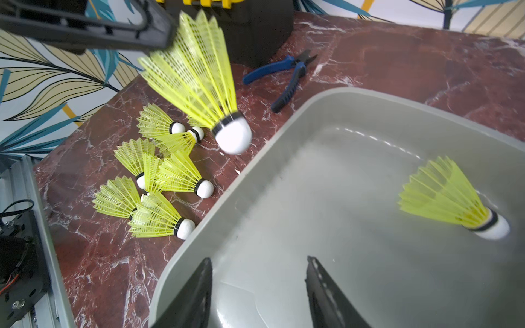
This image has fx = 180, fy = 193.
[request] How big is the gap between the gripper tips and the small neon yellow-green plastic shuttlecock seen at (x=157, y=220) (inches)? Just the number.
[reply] 9.2
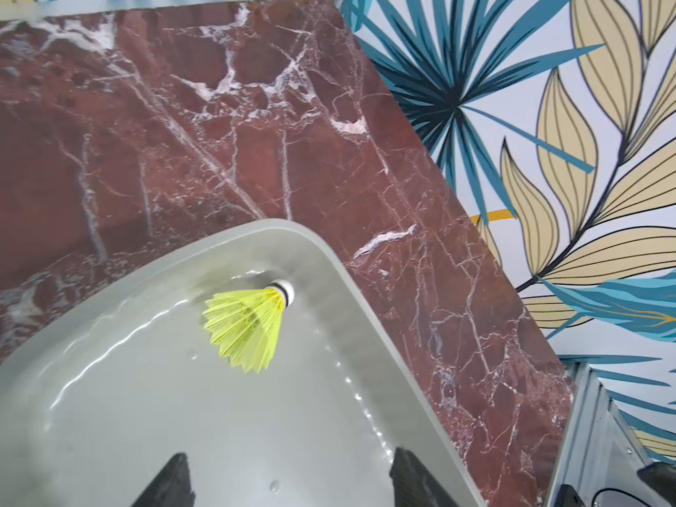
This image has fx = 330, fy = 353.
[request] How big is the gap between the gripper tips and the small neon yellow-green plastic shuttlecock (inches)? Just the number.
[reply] 7.3
